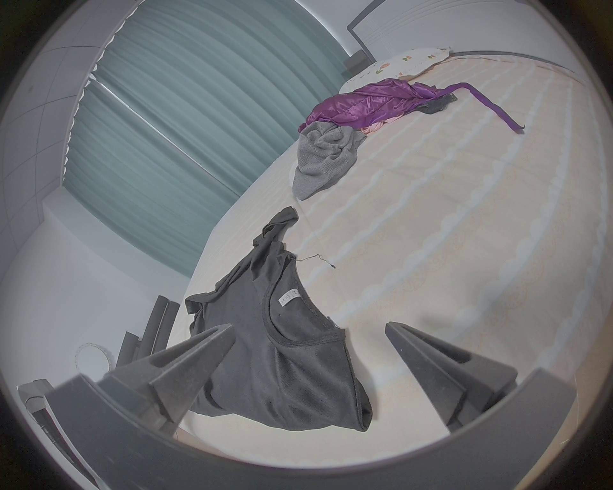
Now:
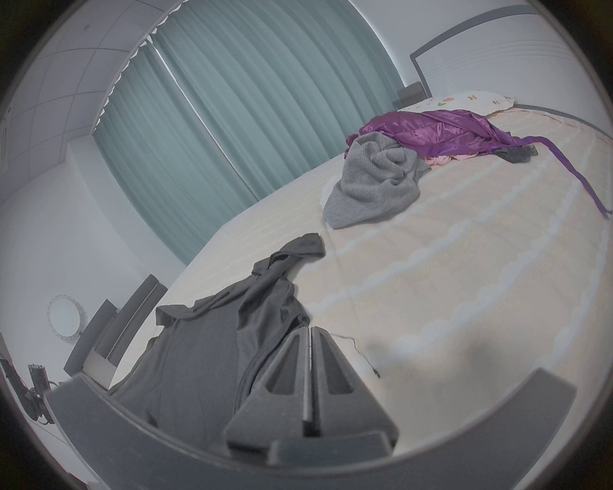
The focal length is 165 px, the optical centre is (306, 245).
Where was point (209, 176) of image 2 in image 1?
[187, 187]
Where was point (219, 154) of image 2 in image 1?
[191, 164]
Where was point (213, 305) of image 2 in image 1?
[230, 280]
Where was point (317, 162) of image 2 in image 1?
[284, 148]
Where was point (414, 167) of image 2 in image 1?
[351, 139]
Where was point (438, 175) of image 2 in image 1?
[371, 141]
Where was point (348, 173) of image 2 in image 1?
[301, 158]
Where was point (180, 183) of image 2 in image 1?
[162, 202]
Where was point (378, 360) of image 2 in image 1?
[333, 260]
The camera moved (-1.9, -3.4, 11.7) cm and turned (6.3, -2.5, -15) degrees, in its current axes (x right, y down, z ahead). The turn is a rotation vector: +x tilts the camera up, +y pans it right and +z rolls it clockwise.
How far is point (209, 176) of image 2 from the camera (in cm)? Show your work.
Match in image 1: (187, 187)
Lens distortion: too large to triangulate
Depth: about 145.3 cm
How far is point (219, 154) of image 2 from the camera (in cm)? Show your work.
Match in image 1: (191, 164)
Lens distortion: too large to triangulate
Depth: about 133.6 cm
